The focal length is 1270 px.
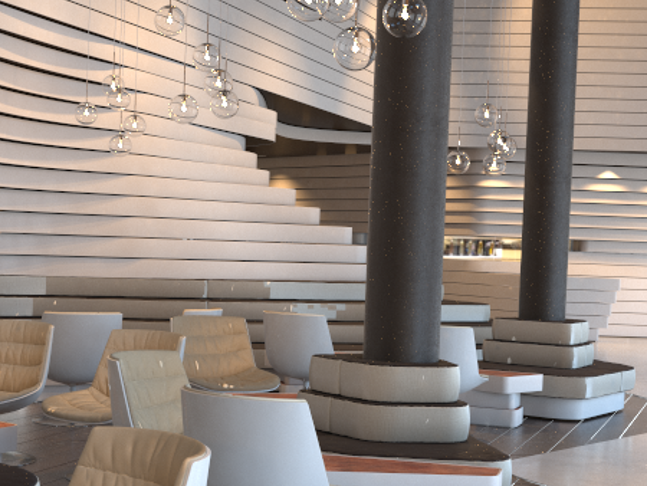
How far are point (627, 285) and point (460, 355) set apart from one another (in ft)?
38.4

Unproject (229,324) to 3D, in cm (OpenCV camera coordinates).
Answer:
(-63, 54, 843)

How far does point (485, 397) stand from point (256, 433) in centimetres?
528

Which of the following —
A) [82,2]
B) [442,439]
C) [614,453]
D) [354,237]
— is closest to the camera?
[442,439]

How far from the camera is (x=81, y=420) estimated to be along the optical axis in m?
6.26

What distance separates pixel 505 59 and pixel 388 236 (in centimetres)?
1258

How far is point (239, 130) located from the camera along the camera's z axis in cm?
1284

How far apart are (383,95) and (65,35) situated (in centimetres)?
434

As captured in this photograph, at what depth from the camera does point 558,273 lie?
33.9ft

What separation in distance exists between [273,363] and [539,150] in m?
2.86

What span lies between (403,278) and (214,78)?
6.00ft

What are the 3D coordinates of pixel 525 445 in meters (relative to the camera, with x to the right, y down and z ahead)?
(1.32, 1.33, 8.36)

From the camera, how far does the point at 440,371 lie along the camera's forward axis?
5999mm

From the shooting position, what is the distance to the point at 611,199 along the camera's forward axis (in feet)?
62.3

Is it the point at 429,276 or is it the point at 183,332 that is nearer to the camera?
the point at 429,276

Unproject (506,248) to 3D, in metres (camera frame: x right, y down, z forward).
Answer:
(2.77, 0.09, 19.48)

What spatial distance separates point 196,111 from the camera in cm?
718

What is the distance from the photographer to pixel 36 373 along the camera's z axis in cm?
695

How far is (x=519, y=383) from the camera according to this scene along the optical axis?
9.19 meters

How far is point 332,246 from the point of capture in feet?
40.3

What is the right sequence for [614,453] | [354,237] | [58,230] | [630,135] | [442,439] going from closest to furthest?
[442,439] → [614,453] → [58,230] → [630,135] → [354,237]

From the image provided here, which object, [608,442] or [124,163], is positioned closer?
[608,442]

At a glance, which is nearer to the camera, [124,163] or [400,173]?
[400,173]
